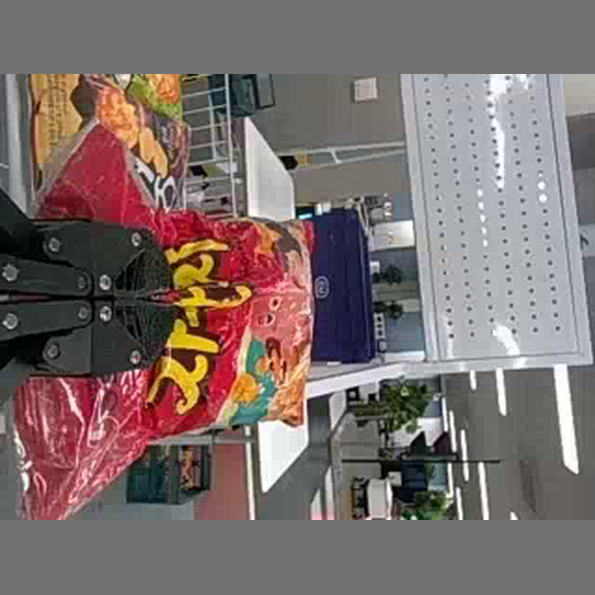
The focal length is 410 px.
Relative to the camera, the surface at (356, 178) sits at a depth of two thousand four hundred forty-three millimetres.
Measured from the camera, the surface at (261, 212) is one thousand four hundred twenty millimetres away.
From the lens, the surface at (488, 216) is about four hundred ninety-five millimetres away.
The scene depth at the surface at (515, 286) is four hundred eighty-two millimetres.
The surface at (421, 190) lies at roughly five hundred thirteen millimetres from the camera.
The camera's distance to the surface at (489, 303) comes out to four hundred eighty-eight millimetres.
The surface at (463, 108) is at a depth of five hundred six millimetres.
